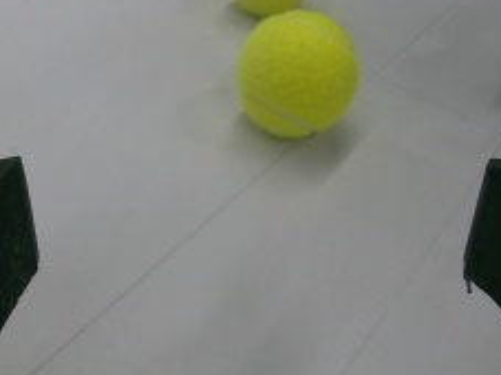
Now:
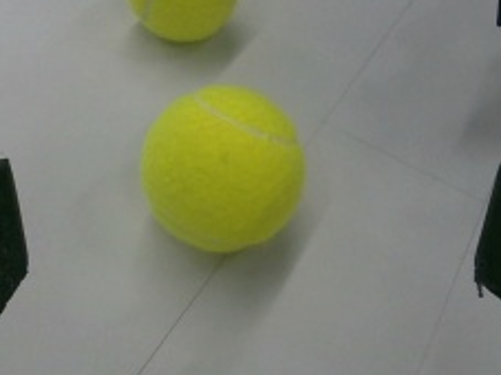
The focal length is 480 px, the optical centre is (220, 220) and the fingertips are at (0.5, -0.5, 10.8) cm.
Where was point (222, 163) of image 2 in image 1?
[300, 48]
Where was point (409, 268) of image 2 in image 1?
[437, 170]
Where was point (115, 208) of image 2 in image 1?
[209, 111]
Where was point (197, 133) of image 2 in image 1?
[283, 30]
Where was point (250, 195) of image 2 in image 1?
[317, 74]
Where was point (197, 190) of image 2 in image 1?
[280, 69]
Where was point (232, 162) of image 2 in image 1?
[307, 48]
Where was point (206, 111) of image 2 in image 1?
[291, 17]
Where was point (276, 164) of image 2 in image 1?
[338, 57]
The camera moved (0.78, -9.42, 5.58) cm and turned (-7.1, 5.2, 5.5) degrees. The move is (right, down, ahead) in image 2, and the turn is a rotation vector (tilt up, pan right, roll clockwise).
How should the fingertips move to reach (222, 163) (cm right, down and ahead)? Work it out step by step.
Same point in image 1: (300, 48)
Lens distortion: small
Corrected for the turn = (300, 48) rotated by (7.1, -5.2, -5.5) degrees = (238, -26)
Parallax in y = -26 - 163 = -189 px
Pixels from centre = -26 - 220 = -246 px
Depth = (focal length · move down - pixels from centre · move ahead) / parallax = (480 · (-9.42) - (-246) · 5.58) / (-189) = (-4521.6 - (-1372.68)) / (-189) = -3148.92 / (-189) = 16.7 cm
Right of the camera = (x - centre x) · depth / focal length = (222 - 220) · 16.7 / 480 = 0.1 cm
Down from the camera = (y - centre y) · depth / focal length = (163 - 220) · 16.7 / 480 = -2.0 cm
From the fingertips = (right, down, depth) - fingertips = (0.1, -2.0, 16.7) - (0.5, -0.5, 10.8) = (-0.4, -1.5, 5.9) cm
If I closed now, would that point be between the fingertips? no
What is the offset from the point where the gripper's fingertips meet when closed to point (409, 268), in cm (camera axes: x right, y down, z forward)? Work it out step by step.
Same point in image 1: (437, 170)
Lens distortion: small
Corrected for the turn = (437, 170) rotated by (7.1, -5.2, -5.5) degrees = (382, 93)
Parallax in y = 93 - 268 = -175 px
Pixels from centre = 93 - 220 = -127 px
Depth = (focal length · move down - pixels from centre · move ahead) / parallax = (480 · (-9.42) - (-127) · 5.58) / (-175) = (-4521.6 - (-708.66)) / (-175) = -3812.94 / (-175) = 21.8 cm
Right of the camera = (x - centre x) · depth / focal length = (409 - 220) · 21.8 / 480 = 8.6 cm
Down from the camera = (y - centre y) · depth / focal length = (268 - 220) · 21.8 / 480 = 2.2 cm
From the fingertips = (right, down, depth) - fingertips = (8.6, 2.2, 21.8) - (0.5, -0.5, 10.8) = (8.1, 2.7, 11.0) cm
If I closed now, would that point be between the fingertips? no
